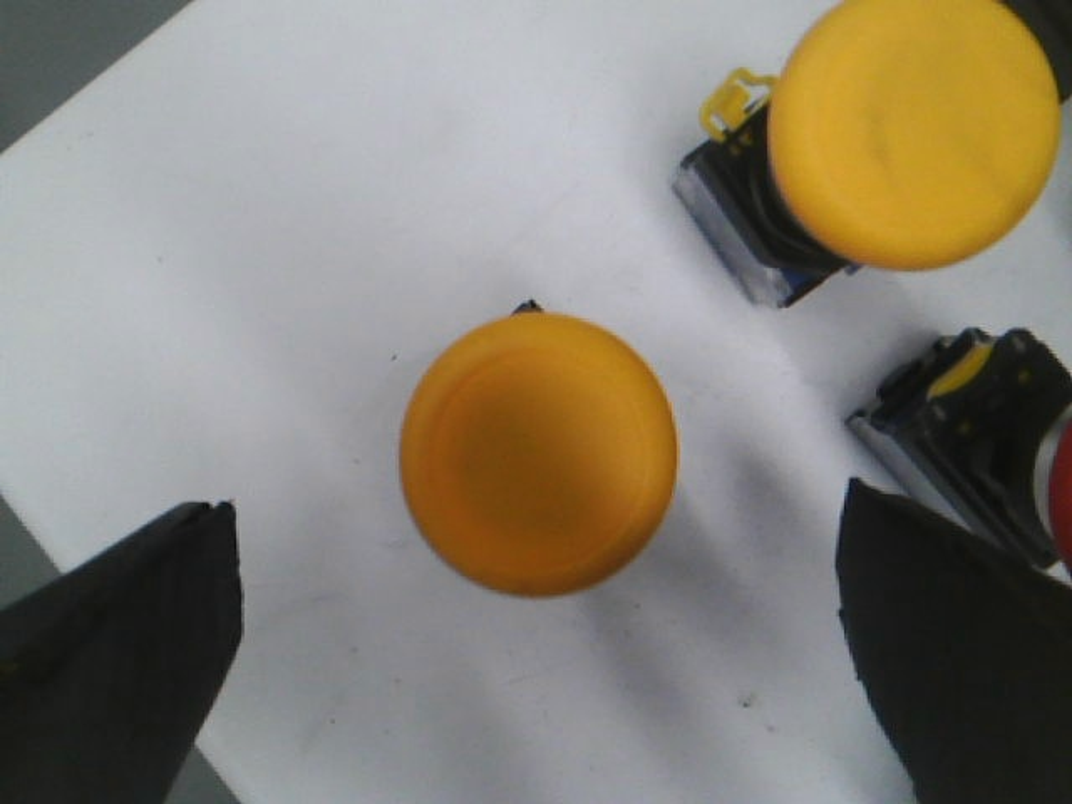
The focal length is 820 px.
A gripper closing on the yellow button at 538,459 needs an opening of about 1.5 inches.
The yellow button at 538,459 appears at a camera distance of 4.3 inches.
